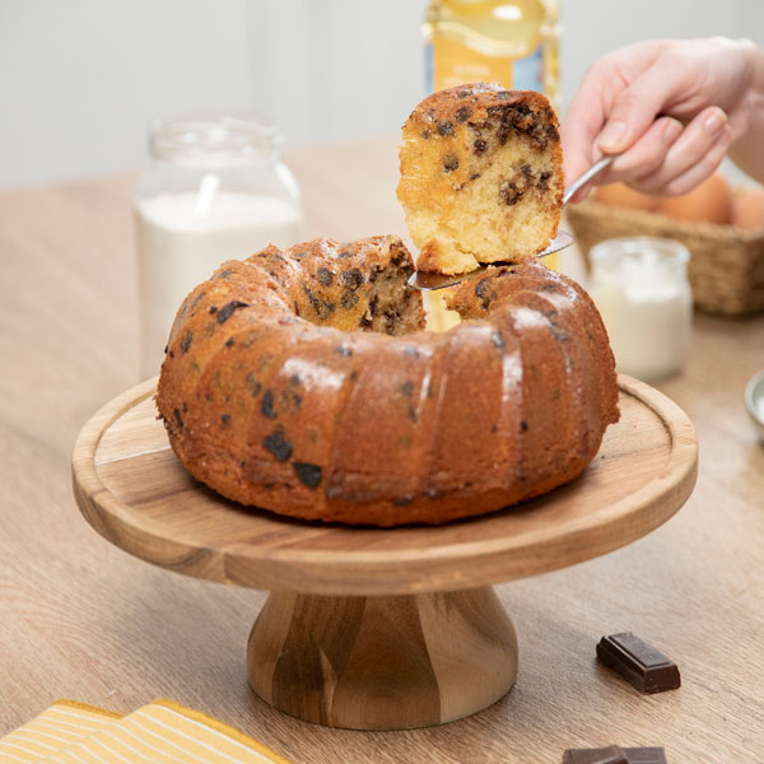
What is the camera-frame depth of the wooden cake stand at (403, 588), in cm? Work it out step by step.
Edges: (74, 495), (694, 491)
True size across the view ≈ 28.8 cm
Size in the image = sqrt((694 - 74)^2 + (495 - 491)^2) = 620 px
Focal length ≈ 1810 px
Distance = focal length * true size / size in the image = 1810 * 28.8 / 620 = 84.1 cm
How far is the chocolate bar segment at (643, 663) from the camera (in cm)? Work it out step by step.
Edges: (602, 636), (677, 689)
True size across the view ≈ 4.5 cm
Size in the image = sqrt((677 - 602)^2 + (689 - 636)^2) = 92 px
Distance = focal length * true size / size in the image = 1810 * 4.5 / 92 = 88.5 cm
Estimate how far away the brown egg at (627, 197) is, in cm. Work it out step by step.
Edges: (596, 190), (659, 205)
True size across the view ≈ 5.0 cm
Size in the image = sqrt((659 - 596)^2 + (205 - 190)^2) = 65 px
Distance = focal length * true size / size in the image = 1810 * 5.0 / 65 = 139.2 cm
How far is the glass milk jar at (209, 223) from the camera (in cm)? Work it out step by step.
Edges: (150, 133), (159, 369)
True size across the view ≈ 16.1 cm
Size in the image = sqrt((159 - 150)^2 + (369 - 133)^2) = 236 px
Distance = focal length * true size / size in the image = 1810 * 16.1 / 236 = 123.5 cm
